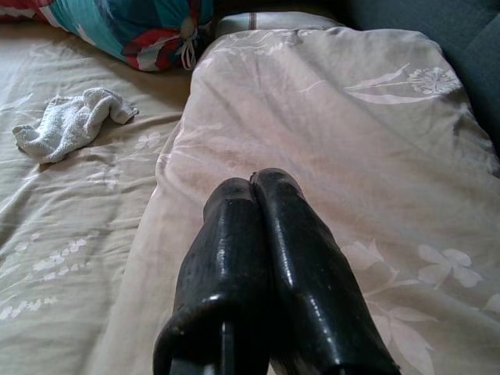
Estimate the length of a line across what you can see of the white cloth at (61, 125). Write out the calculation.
Actual size ≈ 17.9 cm
Edges: (21, 149), (116, 94)
Size in pixels = √((116 − 21)² + (149 − 94)²) = 110 px
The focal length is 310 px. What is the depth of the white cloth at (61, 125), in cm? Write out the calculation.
Depth = focal length × actual size ÷ size in pixels = 310 × 17.9 ÷ 110 = 50.4 cm
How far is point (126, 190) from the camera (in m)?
0.477
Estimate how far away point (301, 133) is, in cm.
34.4
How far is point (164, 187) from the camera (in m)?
0.342
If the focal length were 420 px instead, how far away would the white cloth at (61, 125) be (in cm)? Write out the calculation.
Depth = focal length × actual size ÷ size in pixels = 420 × 17.9 ÷ 110 = 68.3 cm
